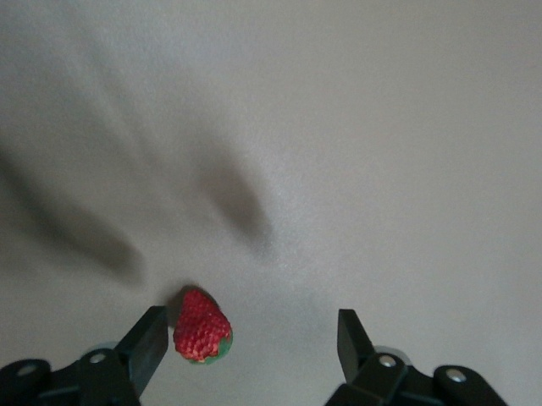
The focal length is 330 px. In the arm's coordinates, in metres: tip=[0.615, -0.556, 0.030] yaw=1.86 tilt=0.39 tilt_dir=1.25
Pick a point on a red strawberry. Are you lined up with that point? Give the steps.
Red strawberry: at (201, 334)
Going straight down, the gripper lands at: (237, 294)
Gap right in the picture ≈ -0.025 m
Gap up in the picture ≈ 0.005 m, ignoring height (the point only appears below the landing spot because of the viewpoint)
Picture right, in the arm's axes = (cos(yaw), sin(yaw)) = (cos(1.86), sin(1.86)) = (-0.285, 0.958)
Picture up, in the arm's axes = (-sin(yaw), cos(yaw)) = (-0.958, -0.285)
Move = gap right × picture right + gap up × picture up = -0.025 × (-0.285, 0.958) + 0.005 × (-0.958, -0.285) = (0.002, -0.025) m
Target = tip + move = (0.615, -0.556) + (0.002, -0.025) = (0.617, -0.581) m
Distance to move = √(0.002² + (-0.025)²) = 0.025 m
Lined up (within 0.02 m)? 0.025 ≥ 0.02, so no
